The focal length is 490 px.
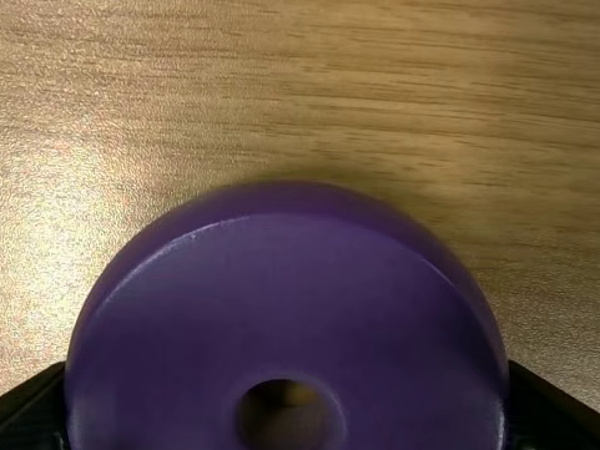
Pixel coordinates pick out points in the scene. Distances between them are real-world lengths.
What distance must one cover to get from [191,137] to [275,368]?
0.043 meters

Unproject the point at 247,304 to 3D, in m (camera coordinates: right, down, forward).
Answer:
(-0.008, 0.012, 0.074)

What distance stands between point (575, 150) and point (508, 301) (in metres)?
0.031

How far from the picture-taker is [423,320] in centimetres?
7.6

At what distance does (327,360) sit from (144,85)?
5.8cm

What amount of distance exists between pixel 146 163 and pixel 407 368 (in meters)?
0.058

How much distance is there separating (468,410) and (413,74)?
5.6cm

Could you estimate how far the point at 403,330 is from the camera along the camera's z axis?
76 mm

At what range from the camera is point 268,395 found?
95 mm

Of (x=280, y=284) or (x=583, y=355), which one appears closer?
(x=280, y=284)

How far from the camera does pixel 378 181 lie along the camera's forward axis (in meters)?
0.090

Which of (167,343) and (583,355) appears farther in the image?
(583,355)

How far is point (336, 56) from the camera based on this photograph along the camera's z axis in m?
0.085

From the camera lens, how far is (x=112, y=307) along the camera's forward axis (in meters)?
0.074

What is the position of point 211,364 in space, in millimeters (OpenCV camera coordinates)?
(-14, 22, 76)

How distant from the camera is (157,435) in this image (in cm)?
7.9

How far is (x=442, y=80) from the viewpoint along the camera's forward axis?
0.283 ft

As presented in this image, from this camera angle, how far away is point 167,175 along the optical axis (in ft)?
0.294

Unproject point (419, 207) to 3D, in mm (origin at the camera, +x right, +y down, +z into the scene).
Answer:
(22, -3, 92)

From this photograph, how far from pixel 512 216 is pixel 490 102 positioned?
22 millimetres
